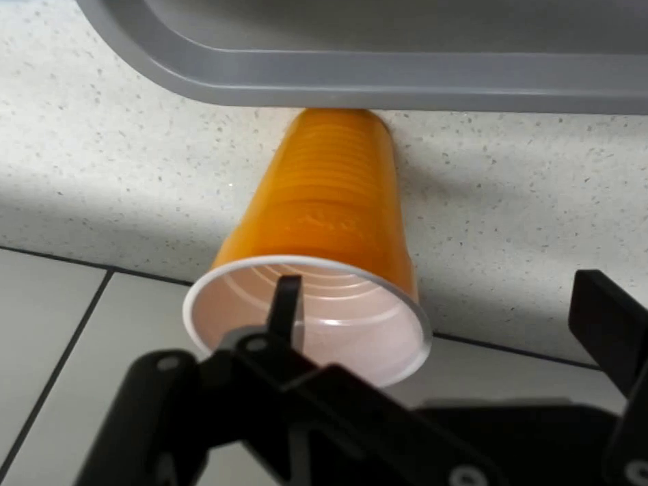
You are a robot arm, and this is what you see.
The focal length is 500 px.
- How far does point 406,164 sit from point 120,428 in inches? A rough figure will do.
- Somewhere around 8 inches.
- Estimate the distance that separates point 427,446 and point 125,123. Measure in inches. A rough figure will do.
- That's roughly 10 inches.
- Tell me by how much point 330,65 is farther from the camera than point 427,446. Measure in inches. A rough figure will do.
- It's 6 inches farther away.
- How far from point 14,143 is point 428,123 in inches? A rough figure will do.
- Estimated: 9 inches.
- Need to know the nearer one: point 120,428 or point 428,123.
- Should be point 120,428.
